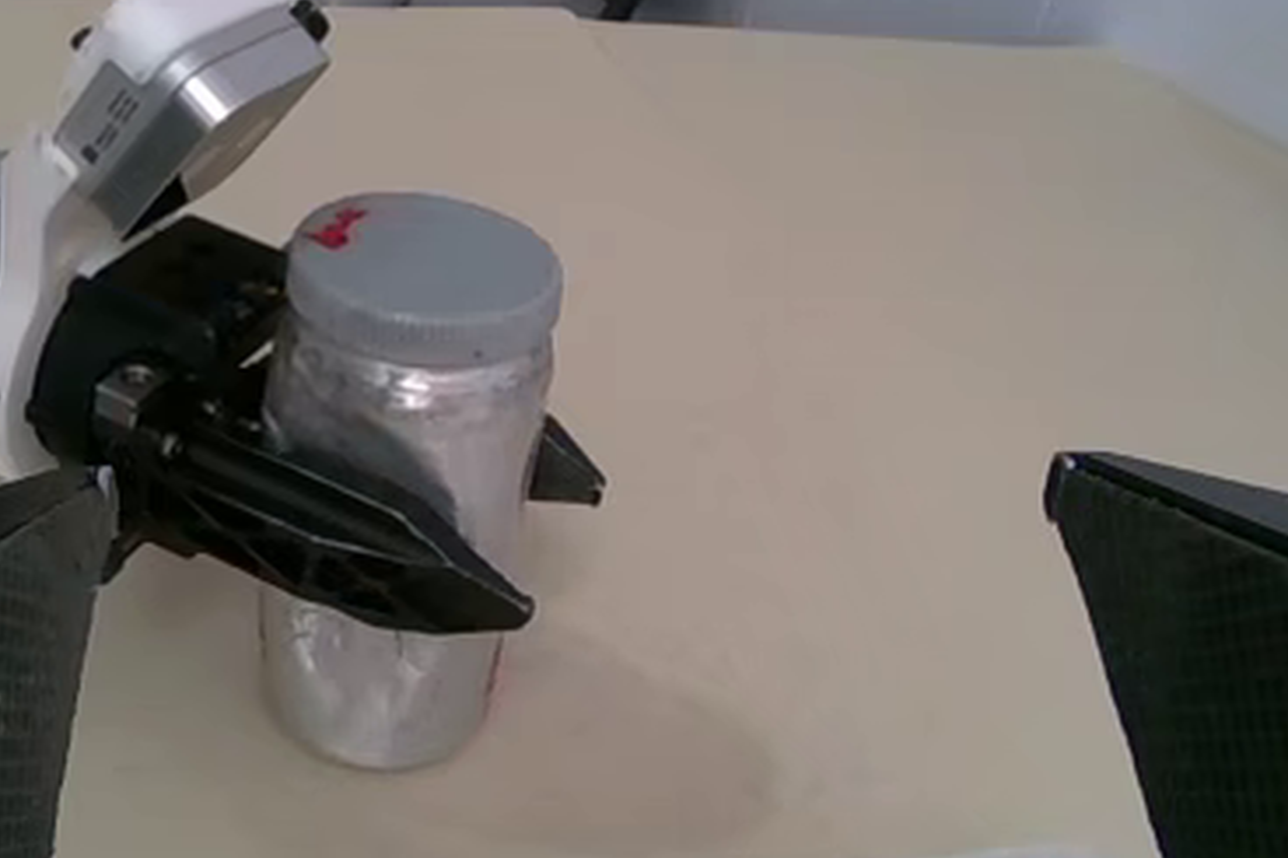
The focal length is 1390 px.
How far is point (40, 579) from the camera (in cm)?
8.6
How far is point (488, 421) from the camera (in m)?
0.248
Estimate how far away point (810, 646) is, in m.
0.360
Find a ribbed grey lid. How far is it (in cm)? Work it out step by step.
Position in the image: (414, 278)
Endpoints: (292, 265), (560, 294)
Size in the image = √((560 − 292)² + (294 − 265)²) = 270 px
True size ≈ 4.7 cm
Distance from the camera = focal length × true size / size in the image = 1390 × 4.7 / 270 = 24.2 cm
